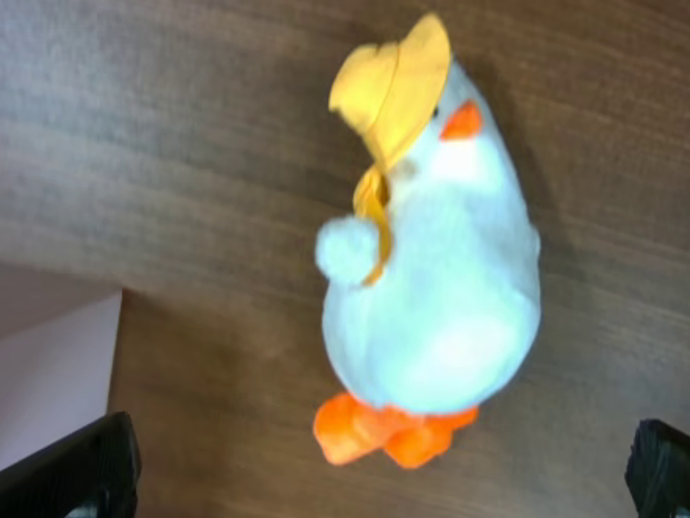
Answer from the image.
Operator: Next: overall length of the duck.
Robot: It measures roughly 173 mm.
